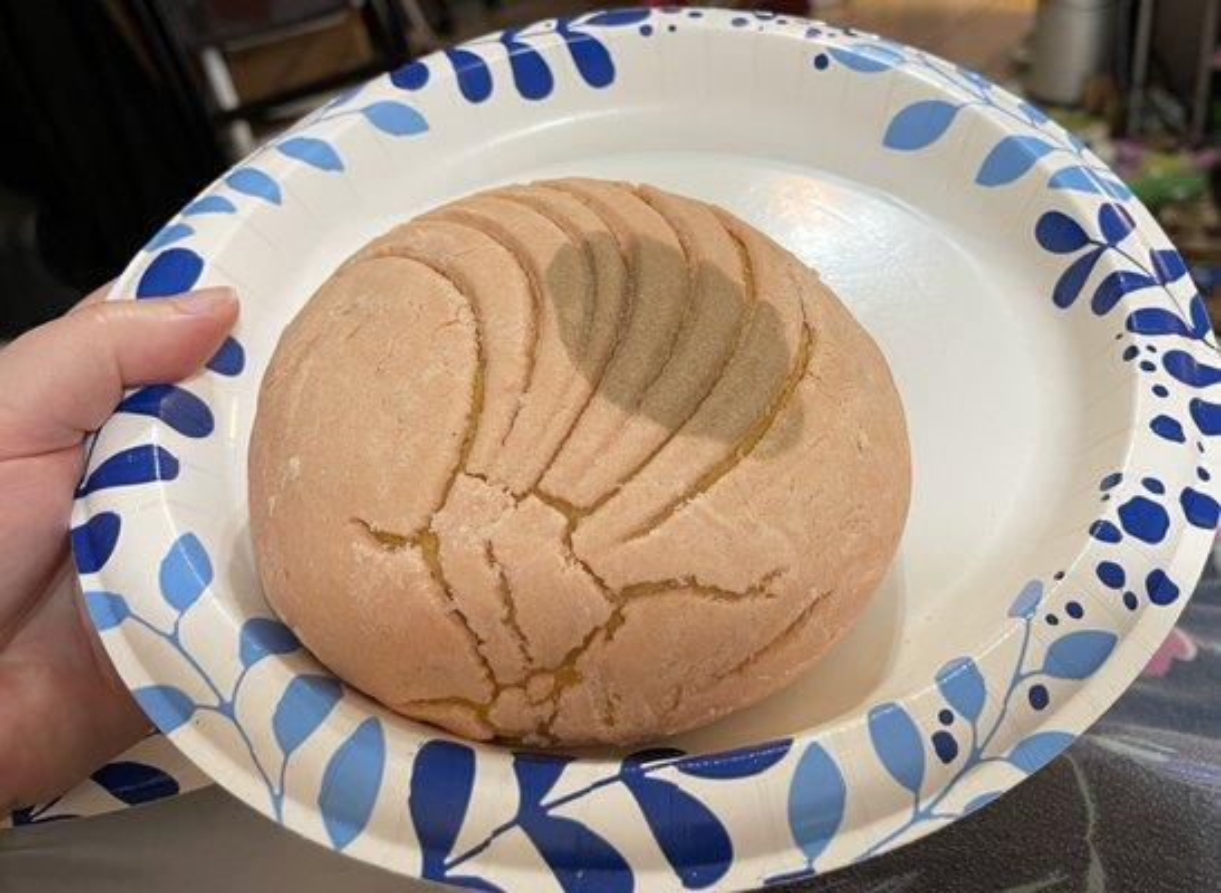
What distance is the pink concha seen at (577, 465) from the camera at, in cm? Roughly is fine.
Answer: 34 cm
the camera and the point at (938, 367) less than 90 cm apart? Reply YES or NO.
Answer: YES
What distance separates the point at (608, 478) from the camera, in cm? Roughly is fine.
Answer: 34 cm
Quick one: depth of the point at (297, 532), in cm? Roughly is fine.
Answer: 35 cm
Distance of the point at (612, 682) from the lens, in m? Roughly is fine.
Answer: 0.33 m
